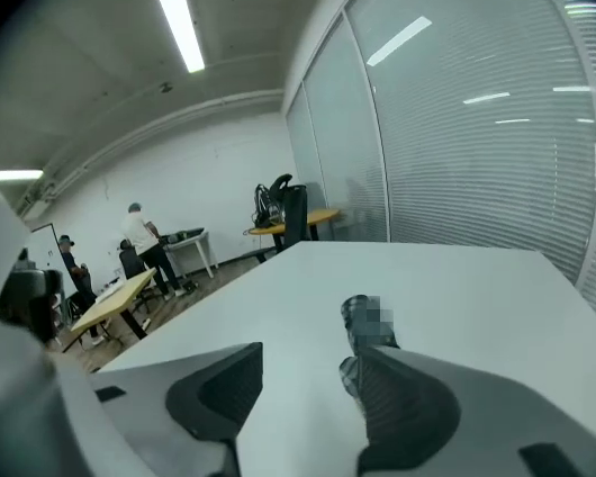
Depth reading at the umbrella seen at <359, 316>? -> 21.7 cm
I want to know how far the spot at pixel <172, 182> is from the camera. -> 262.3 cm
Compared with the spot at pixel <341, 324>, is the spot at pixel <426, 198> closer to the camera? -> no
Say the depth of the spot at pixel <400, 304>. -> 28.5 cm
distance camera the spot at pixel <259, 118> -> 275.7 cm
